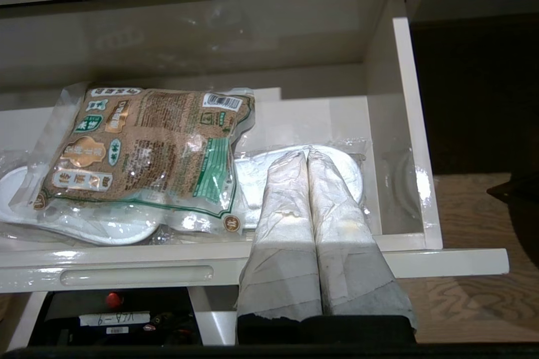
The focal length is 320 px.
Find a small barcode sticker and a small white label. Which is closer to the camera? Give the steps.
Small barcode sticker: at (213, 100), depth ≈ 46.5 cm
Small white label: at (102, 319), depth ≈ 59.1 cm
Depths: 46.5 < 59.1
Answer: small barcode sticker
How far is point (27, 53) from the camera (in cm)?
43.6
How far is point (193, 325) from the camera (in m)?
0.578
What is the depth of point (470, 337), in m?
0.807
